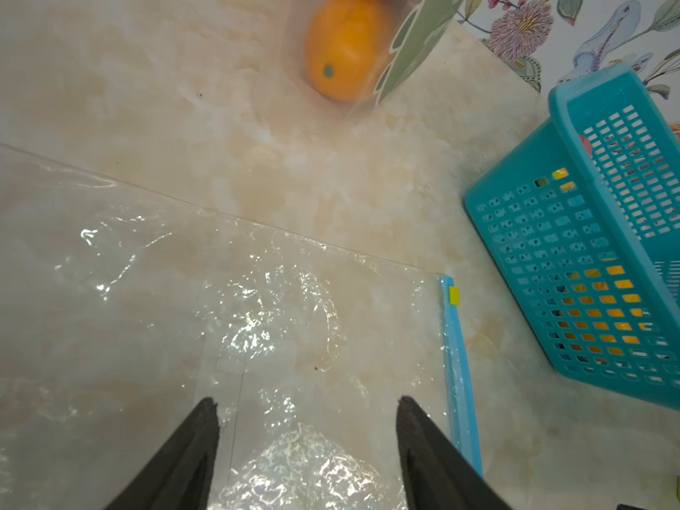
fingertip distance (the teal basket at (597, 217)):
23.1 cm.
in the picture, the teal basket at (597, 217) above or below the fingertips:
Above.
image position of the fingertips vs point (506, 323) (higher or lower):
Lower.
